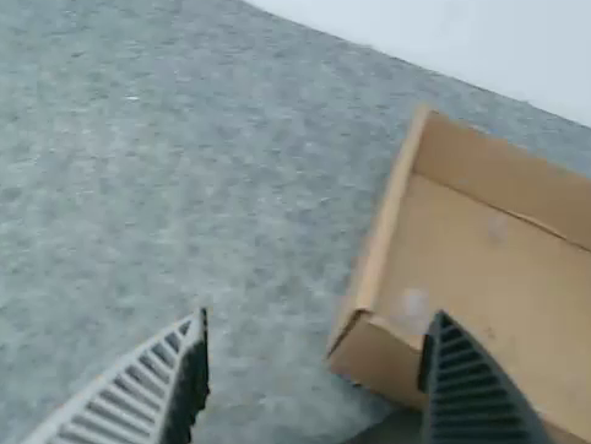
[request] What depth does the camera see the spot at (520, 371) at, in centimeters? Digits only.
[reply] 26.9
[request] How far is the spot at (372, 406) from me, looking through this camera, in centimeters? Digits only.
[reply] 22.7
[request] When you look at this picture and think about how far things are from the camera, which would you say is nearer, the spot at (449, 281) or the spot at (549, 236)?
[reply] spot at (449, 281)
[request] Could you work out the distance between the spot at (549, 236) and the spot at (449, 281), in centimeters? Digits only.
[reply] 9.9
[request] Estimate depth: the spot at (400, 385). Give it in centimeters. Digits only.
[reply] 21.6
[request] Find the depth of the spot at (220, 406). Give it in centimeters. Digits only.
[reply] 20.9
